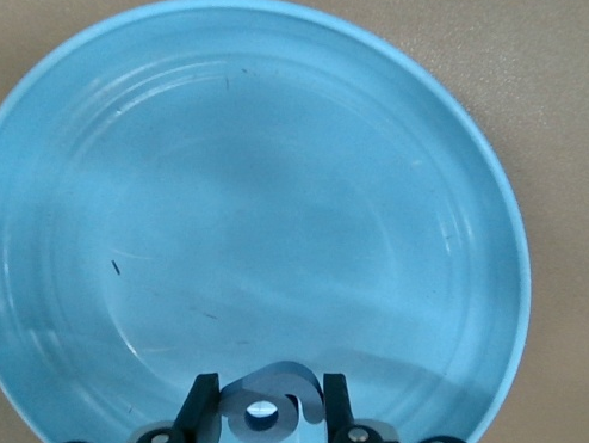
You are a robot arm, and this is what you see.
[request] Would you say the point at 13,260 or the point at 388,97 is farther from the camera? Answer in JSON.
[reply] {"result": "point at 13,260"}
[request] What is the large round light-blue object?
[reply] A plate or shallow dish
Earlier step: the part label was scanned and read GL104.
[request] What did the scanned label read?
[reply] The scanned label read GL104.
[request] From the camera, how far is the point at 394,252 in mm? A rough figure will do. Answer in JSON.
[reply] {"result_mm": 167}
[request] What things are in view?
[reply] Blue plate, grey curled piece, black gripper fingers, tan surface
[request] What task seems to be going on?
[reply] Picking up or placing a curled grey piece
